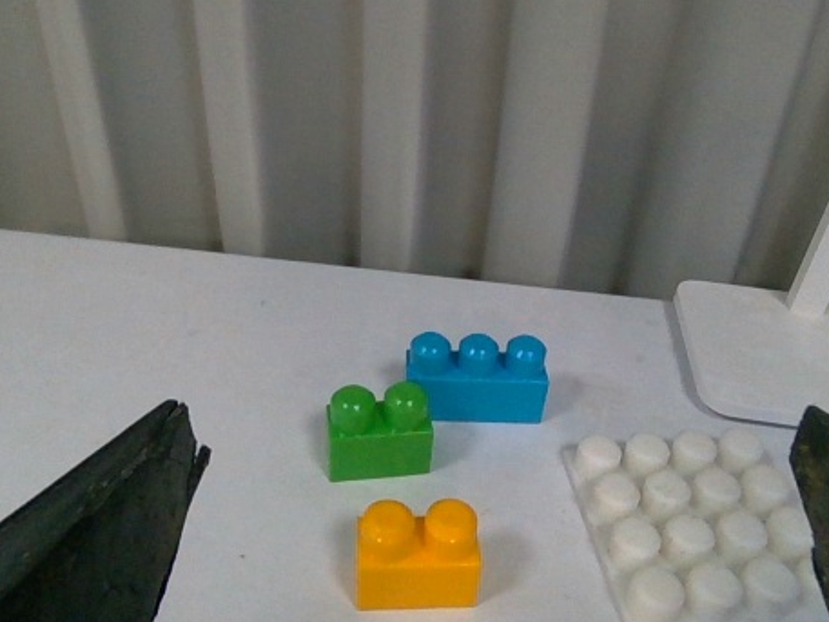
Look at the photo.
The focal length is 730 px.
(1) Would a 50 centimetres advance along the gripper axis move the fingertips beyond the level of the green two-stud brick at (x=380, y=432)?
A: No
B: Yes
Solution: B
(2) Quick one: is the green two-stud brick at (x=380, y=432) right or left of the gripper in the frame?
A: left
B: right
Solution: A
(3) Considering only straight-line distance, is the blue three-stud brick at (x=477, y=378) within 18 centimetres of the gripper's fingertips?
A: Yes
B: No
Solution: B
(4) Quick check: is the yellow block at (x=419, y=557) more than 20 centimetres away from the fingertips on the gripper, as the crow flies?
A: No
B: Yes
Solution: B
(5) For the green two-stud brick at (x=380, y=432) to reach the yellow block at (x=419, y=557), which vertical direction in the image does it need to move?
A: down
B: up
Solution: A
